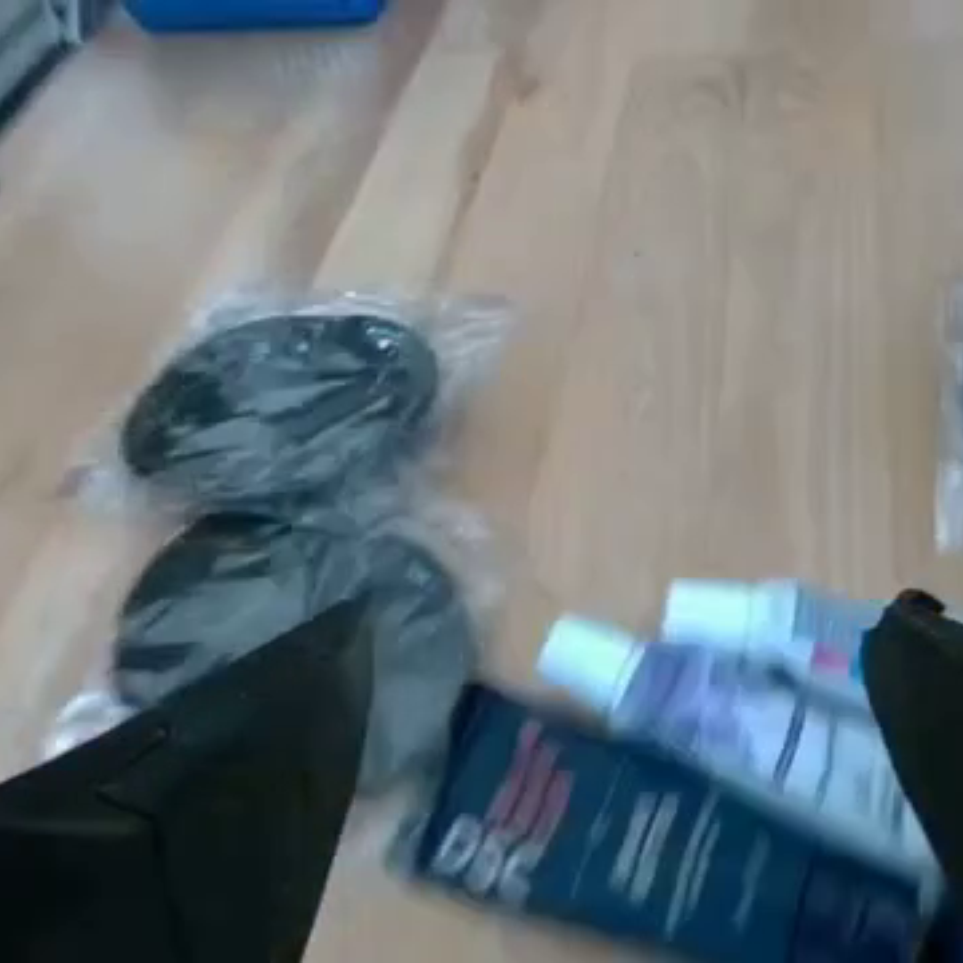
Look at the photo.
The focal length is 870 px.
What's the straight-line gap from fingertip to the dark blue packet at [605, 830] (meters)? 0.078 m.
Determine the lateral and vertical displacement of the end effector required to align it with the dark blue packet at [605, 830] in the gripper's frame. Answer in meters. 0.005 m right and 0.067 m down.
